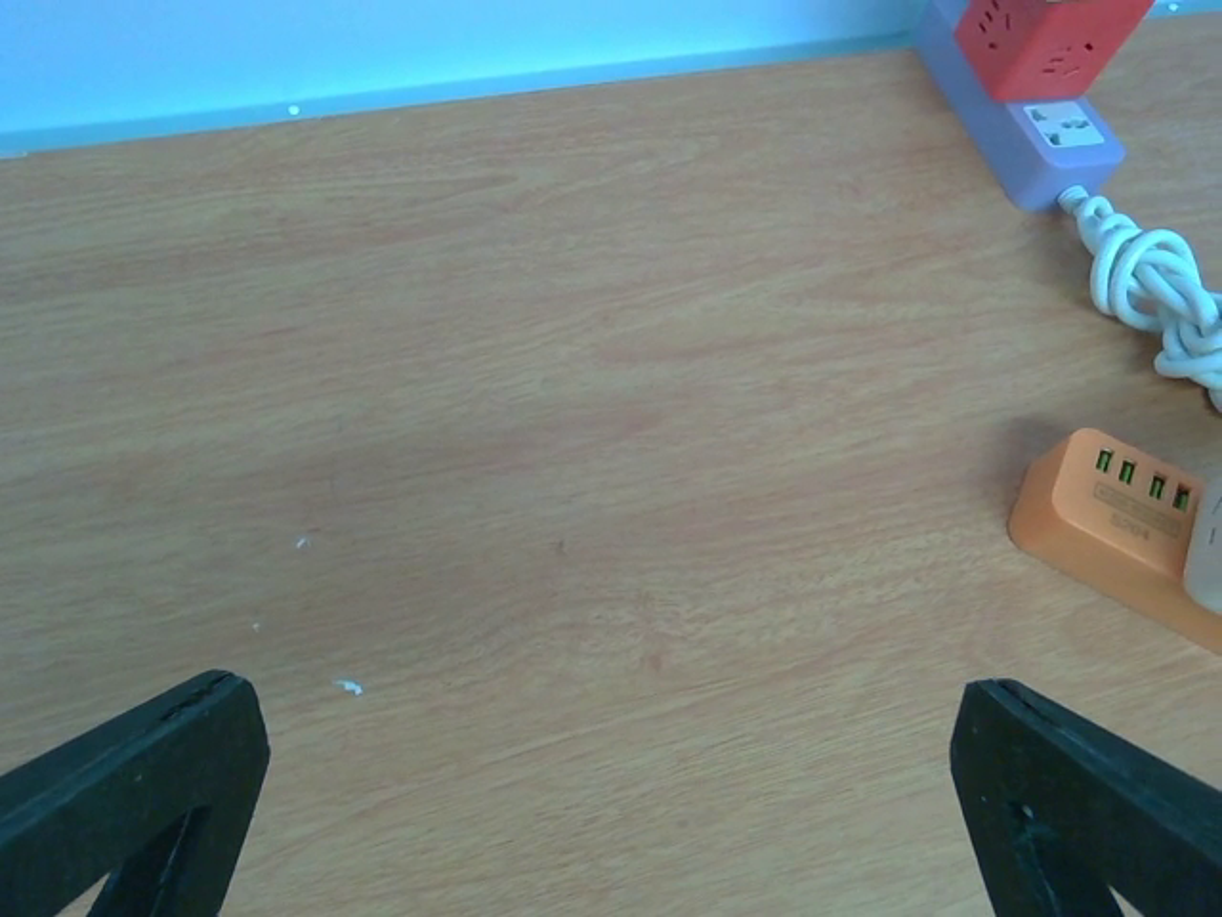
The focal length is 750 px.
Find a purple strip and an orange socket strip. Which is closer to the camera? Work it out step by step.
Purple strip: pixel (1043, 130), depth ~ 39.6 cm
Orange socket strip: pixel (1129, 516), depth ~ 28.6 cm
Comparison: 28.6 < 39.6
Closer to the camera: orange socket strip
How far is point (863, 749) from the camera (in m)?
0.267
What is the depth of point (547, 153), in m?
0.400
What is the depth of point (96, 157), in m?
0.376
